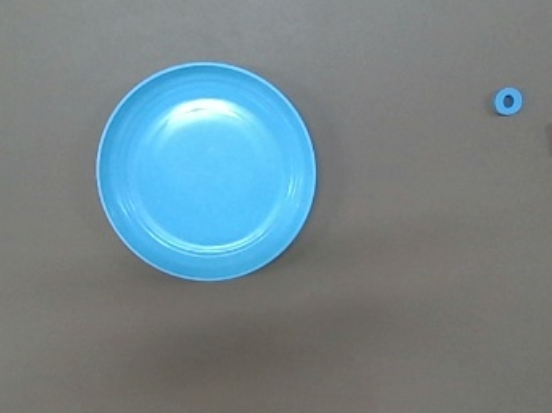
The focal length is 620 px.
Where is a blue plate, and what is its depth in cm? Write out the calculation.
Location: (206, 153)
Opposite edges: (98, 171), (315, 171)
Span in the image = 315 − 98 = 217 px
Actual span ≈ 19.6 cm
Depth = focal length × actual span ÷ span in the image = 620 × 19.6 ÷ 217 = 56.0 cm
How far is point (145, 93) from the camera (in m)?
0.55
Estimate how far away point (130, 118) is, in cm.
55.7
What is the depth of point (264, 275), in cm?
59.7
